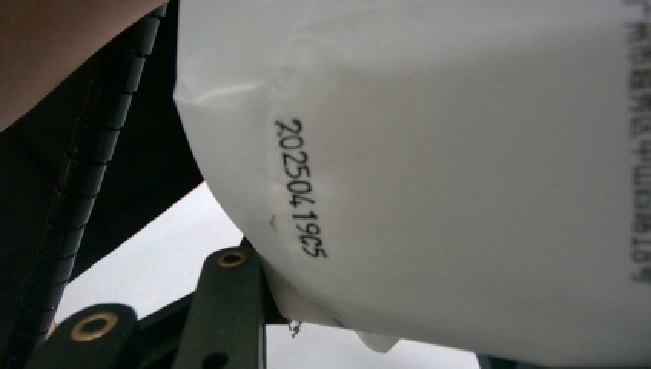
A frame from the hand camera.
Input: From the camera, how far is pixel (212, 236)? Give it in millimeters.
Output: About 345 millimeters.
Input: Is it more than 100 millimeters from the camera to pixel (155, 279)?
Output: Yes.
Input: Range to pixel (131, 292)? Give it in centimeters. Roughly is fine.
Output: About 31 centimeters.
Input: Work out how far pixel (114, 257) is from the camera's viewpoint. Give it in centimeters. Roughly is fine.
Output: About 38 centimeters.
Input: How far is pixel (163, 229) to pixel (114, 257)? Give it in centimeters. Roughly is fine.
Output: About 6 centimeters.
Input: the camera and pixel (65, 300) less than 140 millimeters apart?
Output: No.
